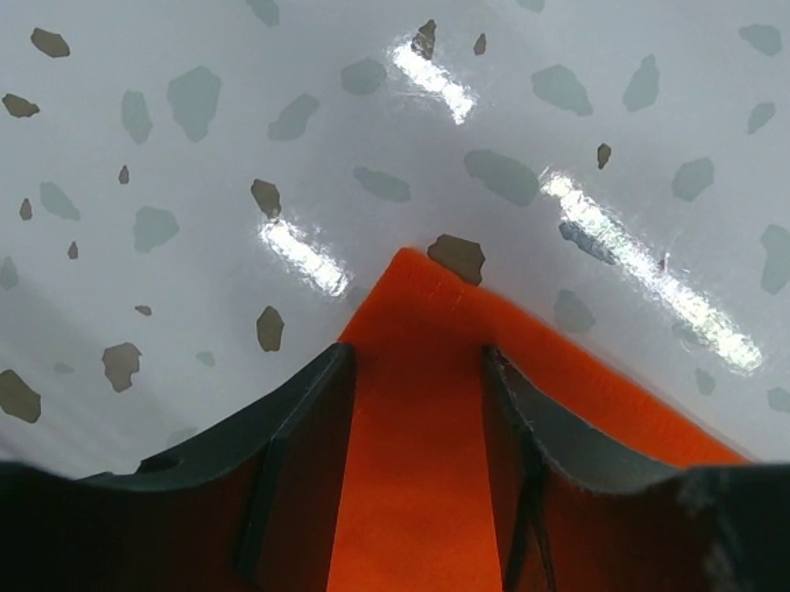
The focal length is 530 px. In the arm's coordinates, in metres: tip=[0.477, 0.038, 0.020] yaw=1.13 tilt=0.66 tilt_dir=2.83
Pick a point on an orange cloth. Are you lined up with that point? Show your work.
Orange cloth: at (414, 527)
Going straight down, the gripper lands at: (417, 353)
Offset right in the image ≈ -0.002 m
Offset up in the image ≈ -0.057 m
Image right, in the arm's axes = (cos(yaw), sin(yaw)) = (cos(1.13), sin(1.13)) = (0.427, 0.904)
Image up, in the arm's axes = (-sin(yaw), cos(yaw)) = (-0.904, 0.427)
Move = offset right × image right + offset up × image up = -0.002 × (0.427, 0.904) + (-0.057) × (-0.904, 0.427) = (0.051, -0.026) m
New position = tip + move = (0.477, 0.038) + (0.051, -0.026) = (0.528, 0.012) m
Length of the move = √(0.051² + (-0.026)²) = 0.057 m
Lined up (within 0.02 m)? 0.057 ≥ 0.02, so no
